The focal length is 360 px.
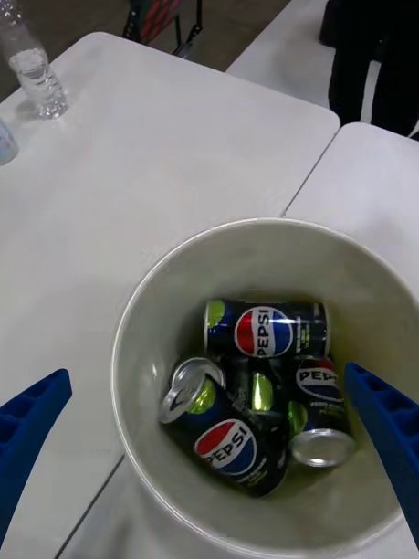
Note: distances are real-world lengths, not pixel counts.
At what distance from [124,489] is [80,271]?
0.286m

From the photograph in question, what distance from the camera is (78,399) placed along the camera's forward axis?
43.7 cm

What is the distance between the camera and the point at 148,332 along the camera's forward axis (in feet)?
0.899

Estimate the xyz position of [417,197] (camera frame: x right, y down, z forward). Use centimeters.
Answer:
(31.6, -12.4, 53.7)

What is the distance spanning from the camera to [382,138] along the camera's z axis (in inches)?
23.42

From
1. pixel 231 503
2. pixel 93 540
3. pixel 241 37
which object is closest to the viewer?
pixel 231 503

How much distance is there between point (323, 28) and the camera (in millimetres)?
2024

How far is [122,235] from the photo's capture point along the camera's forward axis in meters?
0.541

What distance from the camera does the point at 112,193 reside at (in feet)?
1.899

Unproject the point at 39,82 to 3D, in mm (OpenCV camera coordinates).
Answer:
(-297, -345, 620)

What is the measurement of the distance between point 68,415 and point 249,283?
27.9 cm

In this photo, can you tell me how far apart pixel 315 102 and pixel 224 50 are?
66.9 cm

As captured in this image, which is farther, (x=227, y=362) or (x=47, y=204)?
(x=47, y=204)

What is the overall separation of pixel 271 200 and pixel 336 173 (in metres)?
0.118

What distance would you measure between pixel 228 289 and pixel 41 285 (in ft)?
1.027

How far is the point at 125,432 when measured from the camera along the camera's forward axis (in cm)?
20.8

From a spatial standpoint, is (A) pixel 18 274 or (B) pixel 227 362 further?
(A) pixel 18 274

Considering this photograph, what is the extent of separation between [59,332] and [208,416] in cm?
29.2

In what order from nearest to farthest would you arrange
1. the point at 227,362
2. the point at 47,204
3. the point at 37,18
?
the point at 227,362 < the point at 47,204 < the point at 37,18

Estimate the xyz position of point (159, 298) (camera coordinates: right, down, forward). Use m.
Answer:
(-0.038, 0.014, 0.275)

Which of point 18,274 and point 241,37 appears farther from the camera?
point 241,37

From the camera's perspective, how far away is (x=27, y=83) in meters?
0.620

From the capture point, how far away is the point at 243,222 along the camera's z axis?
27.0cm
